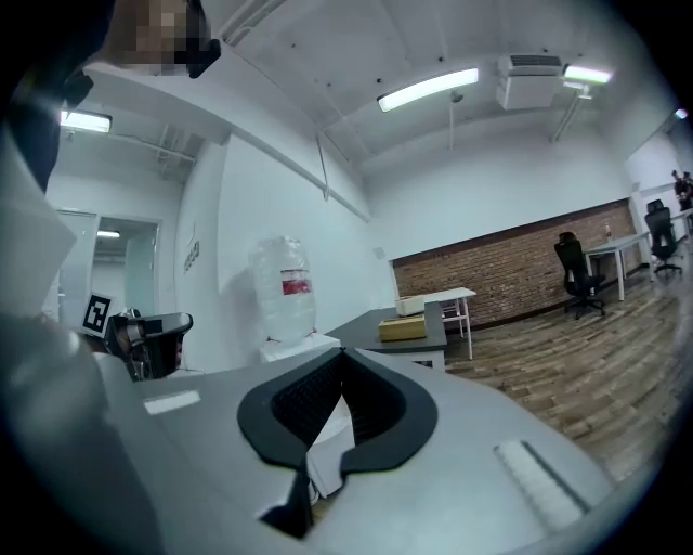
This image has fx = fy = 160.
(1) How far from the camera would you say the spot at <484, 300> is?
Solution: ~1.949 metres
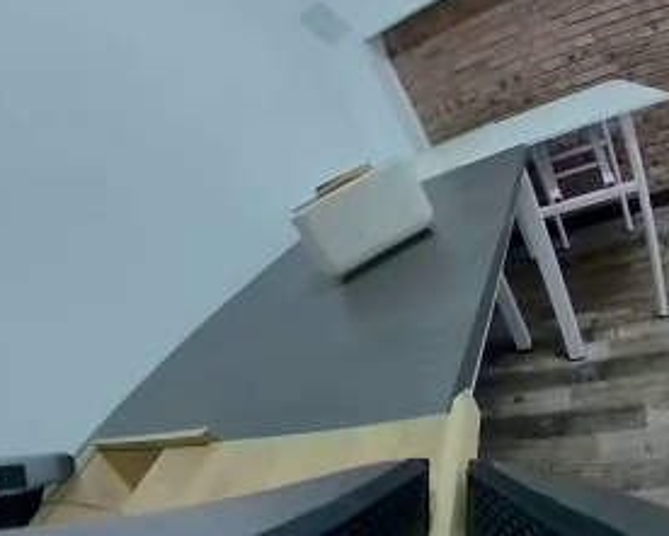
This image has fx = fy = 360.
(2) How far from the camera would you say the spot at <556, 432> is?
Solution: ~0.819 metres
